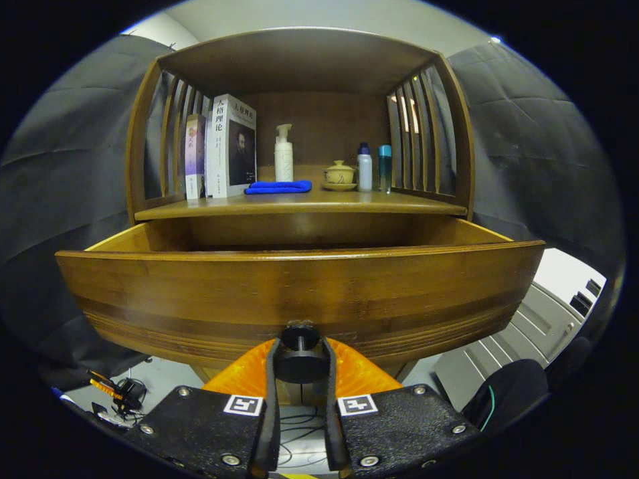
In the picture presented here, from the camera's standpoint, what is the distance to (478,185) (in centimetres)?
86.8

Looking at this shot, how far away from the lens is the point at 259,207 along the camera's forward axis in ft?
0.884

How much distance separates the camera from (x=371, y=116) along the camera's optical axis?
0.545 meters

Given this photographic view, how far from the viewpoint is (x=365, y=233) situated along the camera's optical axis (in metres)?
0.450

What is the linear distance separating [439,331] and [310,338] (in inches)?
4.75

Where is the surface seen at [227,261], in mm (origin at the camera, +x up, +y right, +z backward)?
(-15, -57, -126)

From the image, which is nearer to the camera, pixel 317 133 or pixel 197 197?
pixel 197 197

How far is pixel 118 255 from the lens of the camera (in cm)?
11.8

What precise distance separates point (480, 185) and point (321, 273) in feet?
3.755

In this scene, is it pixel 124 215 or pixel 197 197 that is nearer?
pixel 197 197

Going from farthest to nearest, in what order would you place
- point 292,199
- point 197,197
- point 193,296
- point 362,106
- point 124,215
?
point 124,215 > point 362,106 > point 197,197 > point 292,199 > point 193,296

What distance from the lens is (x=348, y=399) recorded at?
0.198ft

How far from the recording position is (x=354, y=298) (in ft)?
0.463

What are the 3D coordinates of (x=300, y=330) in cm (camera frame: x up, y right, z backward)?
(-7.0, -1.2, -13.6)

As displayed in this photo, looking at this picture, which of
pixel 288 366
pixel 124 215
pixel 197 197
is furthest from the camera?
pixel 124 215

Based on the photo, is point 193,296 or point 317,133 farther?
point 317,133

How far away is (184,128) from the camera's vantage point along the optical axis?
1.189 ft

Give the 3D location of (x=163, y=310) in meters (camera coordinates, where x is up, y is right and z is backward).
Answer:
(-0.063, -0.122, -0.132)

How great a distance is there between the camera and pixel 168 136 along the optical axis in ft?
1.025

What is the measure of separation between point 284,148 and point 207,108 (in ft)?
1.028

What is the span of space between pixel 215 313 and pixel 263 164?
21.29 inches

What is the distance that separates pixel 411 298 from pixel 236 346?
0.142 metres

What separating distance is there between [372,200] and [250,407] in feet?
1.036
